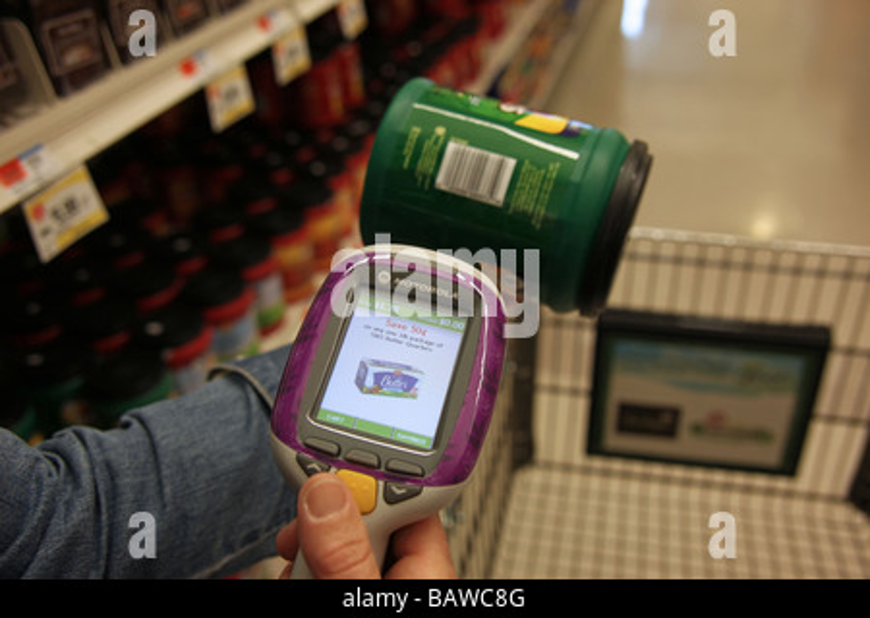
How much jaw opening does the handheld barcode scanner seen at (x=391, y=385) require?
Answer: about 8.8 centimeters
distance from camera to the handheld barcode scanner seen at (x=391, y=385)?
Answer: about 50.3 centimeters
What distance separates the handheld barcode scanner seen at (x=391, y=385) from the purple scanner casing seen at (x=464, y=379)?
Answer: about 3.2 centimeters
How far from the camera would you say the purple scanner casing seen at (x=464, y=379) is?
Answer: about 49.4 centimeters
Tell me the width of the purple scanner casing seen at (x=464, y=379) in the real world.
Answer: about 9.6 centimeters
